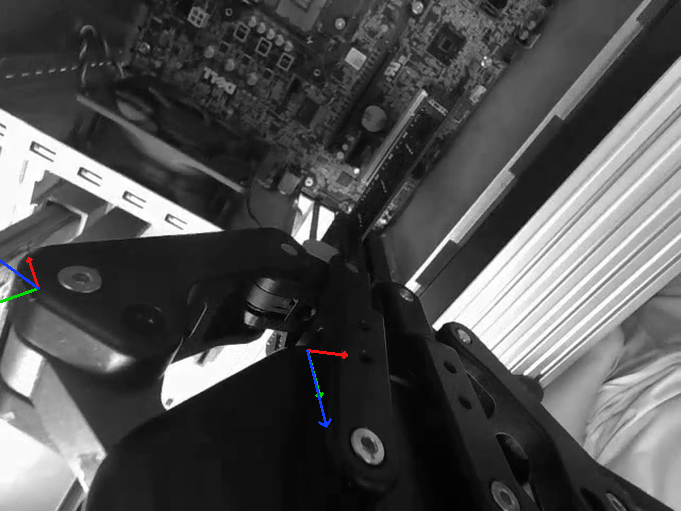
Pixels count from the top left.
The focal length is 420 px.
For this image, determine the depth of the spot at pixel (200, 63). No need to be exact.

0.32m

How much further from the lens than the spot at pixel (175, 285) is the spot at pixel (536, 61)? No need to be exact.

0.20m

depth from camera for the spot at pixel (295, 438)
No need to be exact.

0.07m

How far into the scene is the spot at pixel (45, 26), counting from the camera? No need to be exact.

0.22m

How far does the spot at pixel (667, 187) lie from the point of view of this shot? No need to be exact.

0.38m

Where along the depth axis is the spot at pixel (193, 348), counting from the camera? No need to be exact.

0.09m

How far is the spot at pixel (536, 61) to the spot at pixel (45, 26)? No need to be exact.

0.30m

